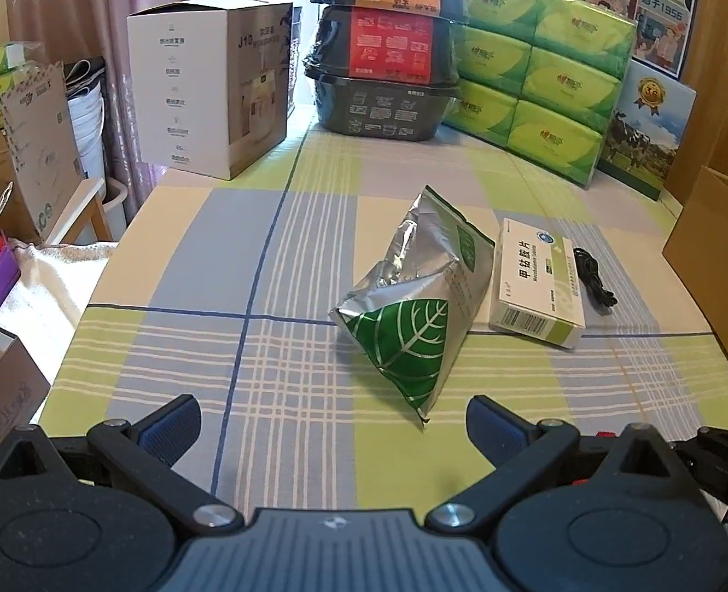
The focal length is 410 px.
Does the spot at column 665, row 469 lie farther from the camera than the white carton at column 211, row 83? No
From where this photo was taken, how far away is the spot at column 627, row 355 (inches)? 11.4 in
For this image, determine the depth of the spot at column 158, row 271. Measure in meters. 0.293 m
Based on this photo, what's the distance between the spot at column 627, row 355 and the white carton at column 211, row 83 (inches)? 17.4 in
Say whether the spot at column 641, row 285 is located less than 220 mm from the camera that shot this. No
